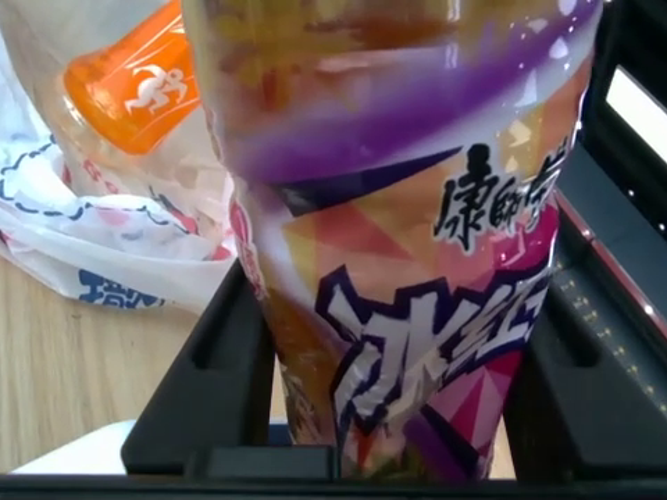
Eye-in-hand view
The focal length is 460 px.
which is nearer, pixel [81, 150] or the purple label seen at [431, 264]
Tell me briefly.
the purple label seen at [431, 264]
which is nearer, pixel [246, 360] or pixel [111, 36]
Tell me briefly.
pixel [246, 360]
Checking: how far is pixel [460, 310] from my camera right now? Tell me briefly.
The depth is 7.2 centimeters.
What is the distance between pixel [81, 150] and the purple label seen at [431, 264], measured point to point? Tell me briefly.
Roughly 27.3 centimeters in a straight line.
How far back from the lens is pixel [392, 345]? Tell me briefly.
It's about 7.5 centimeters away.
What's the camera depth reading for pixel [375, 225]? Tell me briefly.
I'd say 6.6 centimeters.
